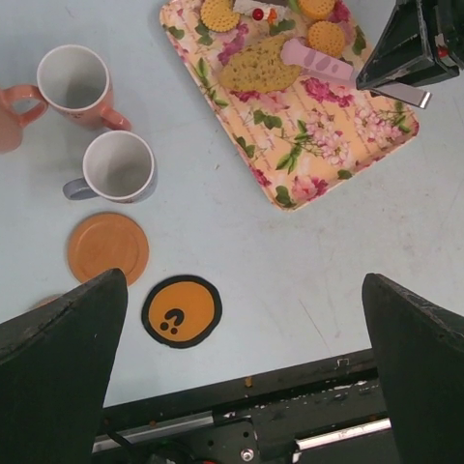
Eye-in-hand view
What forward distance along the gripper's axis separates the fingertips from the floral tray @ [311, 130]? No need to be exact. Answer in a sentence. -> The approach-axis offset between the TCP and the floral tray is 339 mm.
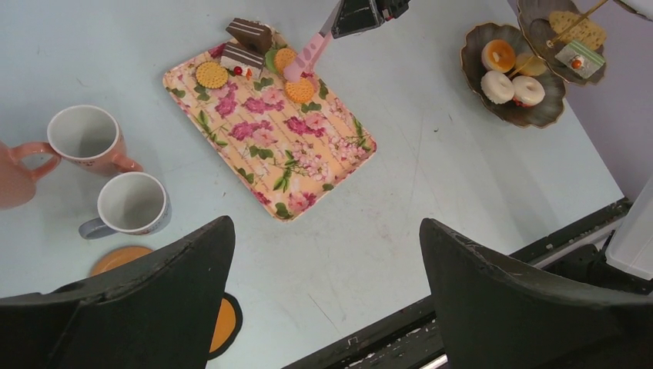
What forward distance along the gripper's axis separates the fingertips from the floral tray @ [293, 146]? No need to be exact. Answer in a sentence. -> The approach-axis offset between the TCP and the floral tray is 298 mm.
